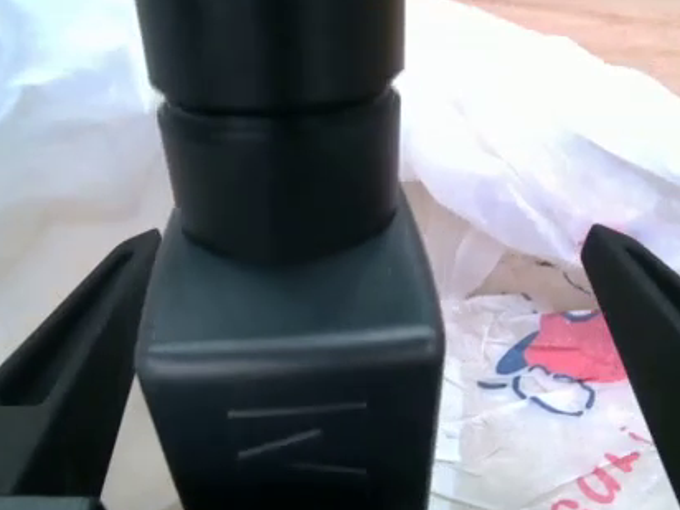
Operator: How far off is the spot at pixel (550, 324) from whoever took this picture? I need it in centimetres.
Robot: About 19.9 cm.
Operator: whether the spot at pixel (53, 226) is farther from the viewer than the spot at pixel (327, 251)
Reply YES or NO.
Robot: YES.
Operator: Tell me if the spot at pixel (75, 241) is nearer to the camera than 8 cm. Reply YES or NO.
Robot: NO.
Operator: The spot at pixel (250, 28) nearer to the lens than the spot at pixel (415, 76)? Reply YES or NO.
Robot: YES.
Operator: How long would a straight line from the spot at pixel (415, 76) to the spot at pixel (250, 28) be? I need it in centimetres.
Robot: About 14.5 cm.
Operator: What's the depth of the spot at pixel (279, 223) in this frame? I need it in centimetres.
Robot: About 6.1 cm.
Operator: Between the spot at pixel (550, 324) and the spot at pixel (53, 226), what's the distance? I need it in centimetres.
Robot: About 16.7 cm.
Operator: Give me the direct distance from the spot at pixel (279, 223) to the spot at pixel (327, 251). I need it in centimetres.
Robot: About 0.7 cm.
